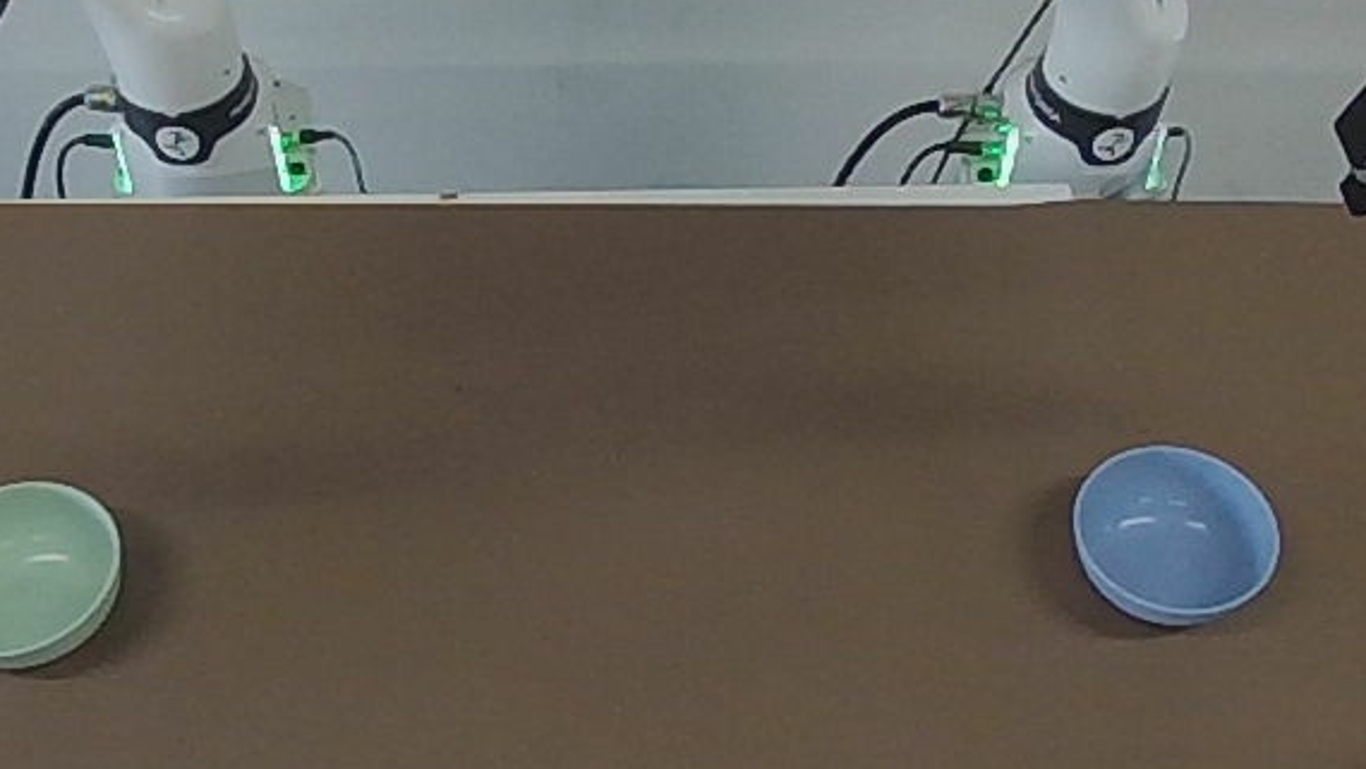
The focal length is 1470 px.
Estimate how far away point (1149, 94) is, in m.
1.277
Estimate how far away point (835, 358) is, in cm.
115.3
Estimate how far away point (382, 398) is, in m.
1.125
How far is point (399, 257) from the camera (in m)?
1.207
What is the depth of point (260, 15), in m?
1.822
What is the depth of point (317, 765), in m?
0.945
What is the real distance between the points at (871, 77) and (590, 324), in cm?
94.1
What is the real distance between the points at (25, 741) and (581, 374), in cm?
47.1
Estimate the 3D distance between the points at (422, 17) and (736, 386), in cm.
92.8
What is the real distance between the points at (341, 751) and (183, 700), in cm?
11.5
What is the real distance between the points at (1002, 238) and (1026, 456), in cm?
23.1
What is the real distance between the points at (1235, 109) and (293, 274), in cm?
139.3
